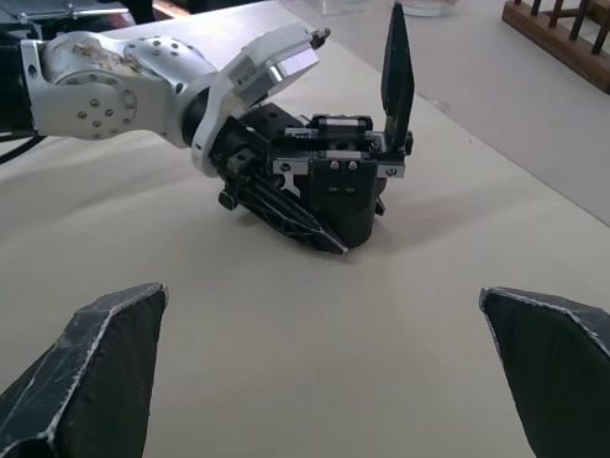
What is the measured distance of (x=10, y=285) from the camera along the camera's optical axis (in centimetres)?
28.2

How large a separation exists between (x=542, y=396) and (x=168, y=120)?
0.29 meters

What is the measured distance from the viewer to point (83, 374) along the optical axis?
63 millimetres

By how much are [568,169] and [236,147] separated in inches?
9.91

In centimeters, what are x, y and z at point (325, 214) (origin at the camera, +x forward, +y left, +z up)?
(29.6, -1.3, 0.9)

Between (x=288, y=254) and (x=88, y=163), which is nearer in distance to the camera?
(x=288, y=254)

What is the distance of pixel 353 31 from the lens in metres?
0.59

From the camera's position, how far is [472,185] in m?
0.36

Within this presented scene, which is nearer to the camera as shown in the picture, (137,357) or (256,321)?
(137,357)

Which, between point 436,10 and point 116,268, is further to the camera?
point 436,10

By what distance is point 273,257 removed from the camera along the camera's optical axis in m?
0.30

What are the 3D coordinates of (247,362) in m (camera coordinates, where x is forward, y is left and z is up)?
(0.239, 0.028, -0.066)

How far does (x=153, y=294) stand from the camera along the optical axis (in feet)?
0.32

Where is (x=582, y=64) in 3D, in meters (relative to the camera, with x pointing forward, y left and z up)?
(0.484, -0.273, 0.161)

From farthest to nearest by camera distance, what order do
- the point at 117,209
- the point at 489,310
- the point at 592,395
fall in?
the point at 117,209 → the point at 489,310 → the point at 592,395

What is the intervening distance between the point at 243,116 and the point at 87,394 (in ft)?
0.84

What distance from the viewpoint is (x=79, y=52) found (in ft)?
0.99

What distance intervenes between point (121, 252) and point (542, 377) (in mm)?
272

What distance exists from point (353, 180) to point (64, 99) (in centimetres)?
18.5

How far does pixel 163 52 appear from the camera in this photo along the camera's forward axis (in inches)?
12.59

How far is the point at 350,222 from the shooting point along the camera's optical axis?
0.30 m

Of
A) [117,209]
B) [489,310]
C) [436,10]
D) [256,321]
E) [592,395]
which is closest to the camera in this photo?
[592,395]
